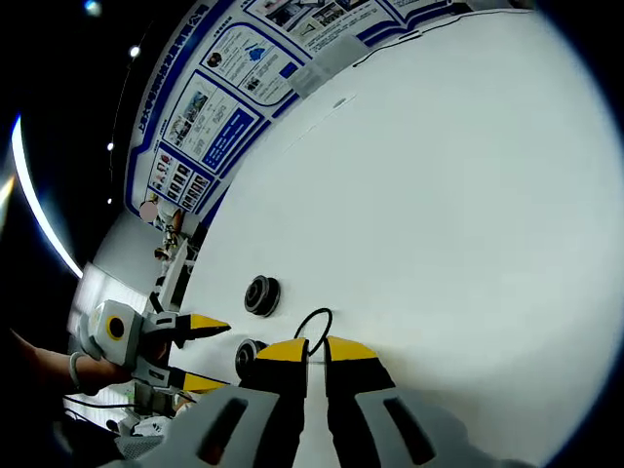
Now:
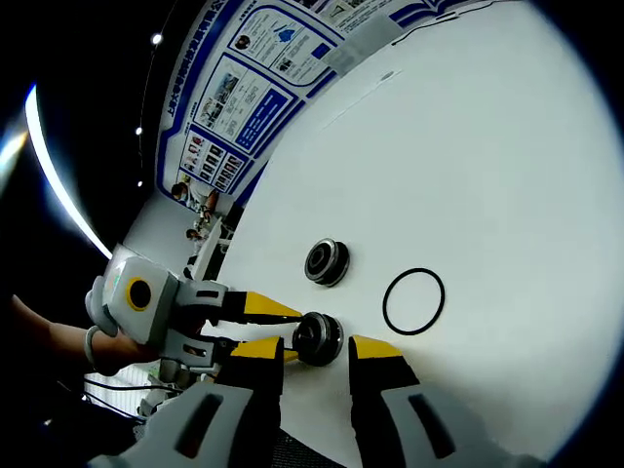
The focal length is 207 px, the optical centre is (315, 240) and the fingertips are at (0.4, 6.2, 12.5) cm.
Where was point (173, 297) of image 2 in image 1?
[139, 329]
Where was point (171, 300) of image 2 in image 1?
[138, 331]
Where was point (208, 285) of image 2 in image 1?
[164, 314]
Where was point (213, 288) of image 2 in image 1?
[168, 316]
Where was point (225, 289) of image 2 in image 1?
[176, 315]
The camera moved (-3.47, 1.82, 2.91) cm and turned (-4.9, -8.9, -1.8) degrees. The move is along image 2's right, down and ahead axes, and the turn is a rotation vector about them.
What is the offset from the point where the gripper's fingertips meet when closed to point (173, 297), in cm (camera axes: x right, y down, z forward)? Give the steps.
Match in image 1: (139, 329)
Lens distortion: too large to triangulate
Estimated depth ≈ 15.7 cm
Right of the camera ≈ -13.5 cm
Down from the camera ≈ 5.4 cm
From the fingertips = (right, down, depth) − fingertips = (-13.5, 5.4, 15.7) − (0.4, 6.2, 12.5) = (-13.9, -0.8, 3.2) cm
Would closing now pinch that exact spot? no
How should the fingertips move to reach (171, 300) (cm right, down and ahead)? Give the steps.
Match in image 1: (138, 331)
Lens distortion: too large to triangulate
Estimated depth ≈ 15.4 cm
Right of the camera ≈ -13.6 cm
Down from the camera ≈ 5.6 cm
From the fingertips = (right, down, depth) − fingertips = (-13.6, 5.6, 15.4) − (0.4, 6.2, 12.5) = (-14.0, -0.6, 2.9) cm
Would closing now pinch that exact spot? no
